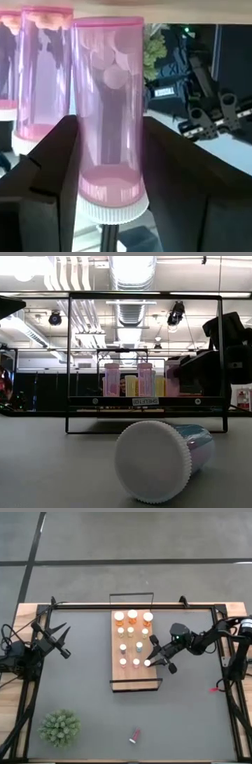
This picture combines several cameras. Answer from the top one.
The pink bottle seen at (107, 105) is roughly 19 mm across.
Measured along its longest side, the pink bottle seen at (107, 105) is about 62 mm.
